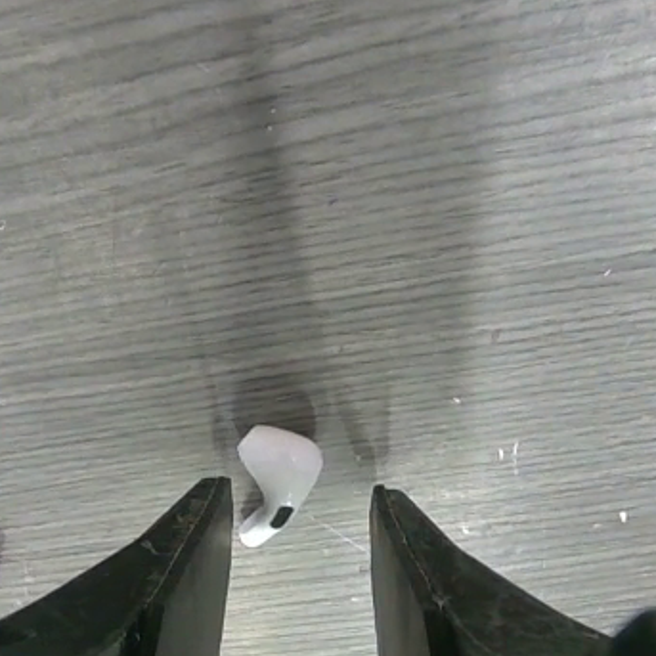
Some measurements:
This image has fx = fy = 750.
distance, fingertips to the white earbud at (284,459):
0.3 inches.
